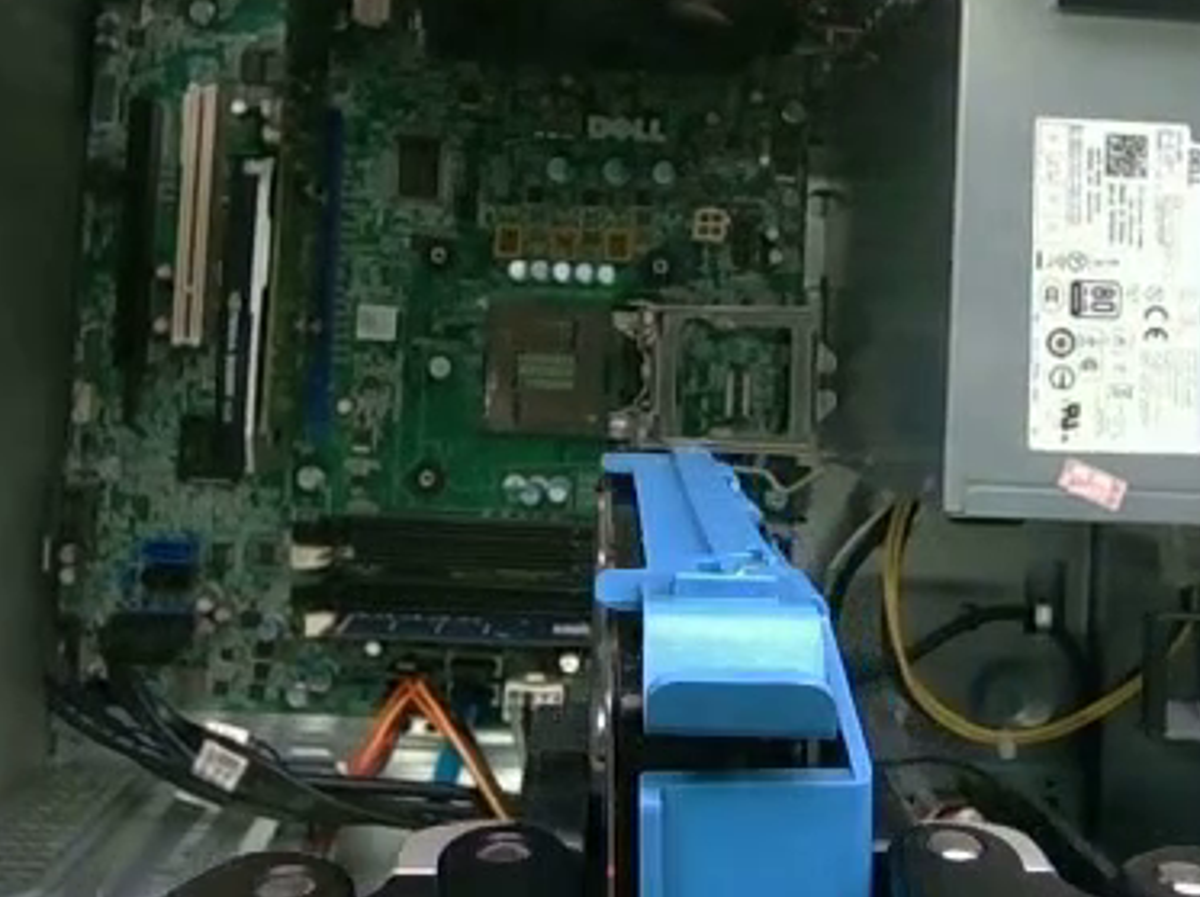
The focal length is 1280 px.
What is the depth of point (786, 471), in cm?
43.0
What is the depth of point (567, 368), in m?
0.43
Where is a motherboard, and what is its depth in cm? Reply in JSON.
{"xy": [397, 278], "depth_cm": 42.9}
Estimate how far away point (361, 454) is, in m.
0.43
